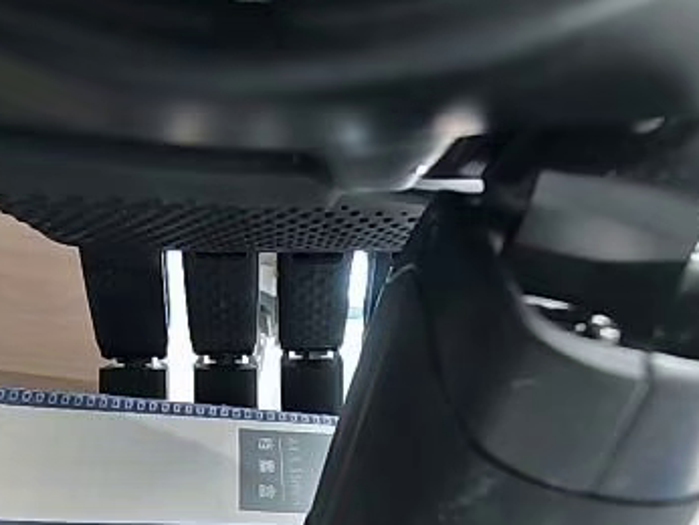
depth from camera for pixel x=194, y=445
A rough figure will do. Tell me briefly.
Roughly 108 mm.

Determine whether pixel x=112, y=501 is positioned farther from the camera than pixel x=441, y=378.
yes

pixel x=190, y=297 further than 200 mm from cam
no

